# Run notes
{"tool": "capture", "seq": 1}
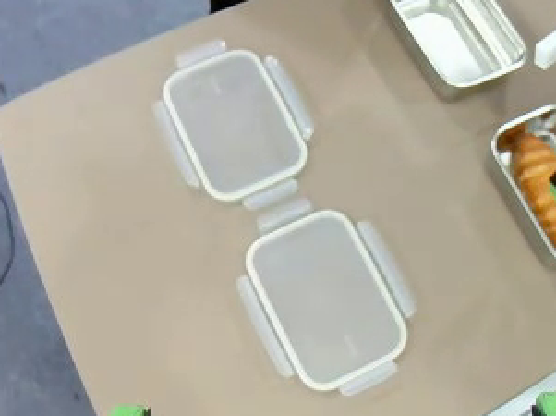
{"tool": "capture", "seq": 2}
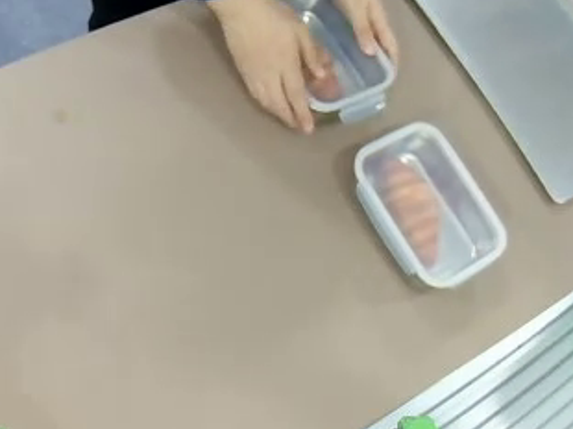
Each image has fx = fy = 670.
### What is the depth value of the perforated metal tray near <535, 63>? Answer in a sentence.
Seen from the camera, the perforated metal tray near <535, 63> lies at a depth of 98.0 centimeters.

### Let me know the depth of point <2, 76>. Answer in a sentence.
The estimated depth of point <2, 76> from the camera is 79.0 centimeters.

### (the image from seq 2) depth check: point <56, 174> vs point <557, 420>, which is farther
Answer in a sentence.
Looking at point <56, 174> and point <557, 420>, the one further back is point <557, 420>.

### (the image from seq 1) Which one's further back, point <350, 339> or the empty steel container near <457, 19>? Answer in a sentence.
Ranking point <350, 339> and the empty steel container near <457, 19> by depth, the farther comes out as the empty steel container near <457, 19>.

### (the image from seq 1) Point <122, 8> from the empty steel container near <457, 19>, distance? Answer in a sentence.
The distance of point <122, 8> from the empty steel container near <457, 19> is about 133.6 centimeters.

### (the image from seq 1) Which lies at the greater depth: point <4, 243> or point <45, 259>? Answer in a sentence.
Checking point <4, 243> against point <45, 259>, the farther from the camera turns out to be point <4, 243>.

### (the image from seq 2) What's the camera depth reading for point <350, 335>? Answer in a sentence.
From the lens, point <350, 335> is about 76.1 centimeters away.

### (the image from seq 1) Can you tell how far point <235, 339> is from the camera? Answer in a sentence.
Relative to the camera, point <235, 339> sits at a depth of 72.1 centimeters.

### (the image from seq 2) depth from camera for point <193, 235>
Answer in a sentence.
The camera is separated from point <193, 235> by 76.5 centimeters.

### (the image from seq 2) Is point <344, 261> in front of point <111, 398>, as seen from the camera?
nope

